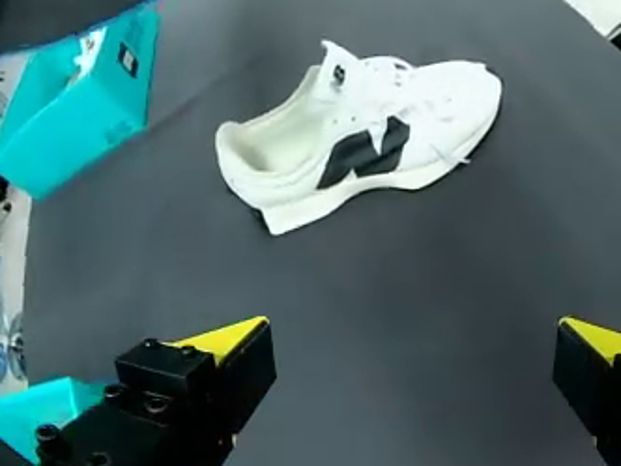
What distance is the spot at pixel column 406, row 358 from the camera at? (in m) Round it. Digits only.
0.32
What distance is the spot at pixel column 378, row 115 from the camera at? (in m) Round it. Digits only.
0.33
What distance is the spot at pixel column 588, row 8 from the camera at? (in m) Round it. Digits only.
1.22
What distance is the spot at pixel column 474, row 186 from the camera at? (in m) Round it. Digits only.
0.36
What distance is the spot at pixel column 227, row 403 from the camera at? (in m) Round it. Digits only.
0.09
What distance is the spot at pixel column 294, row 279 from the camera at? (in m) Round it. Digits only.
0.39
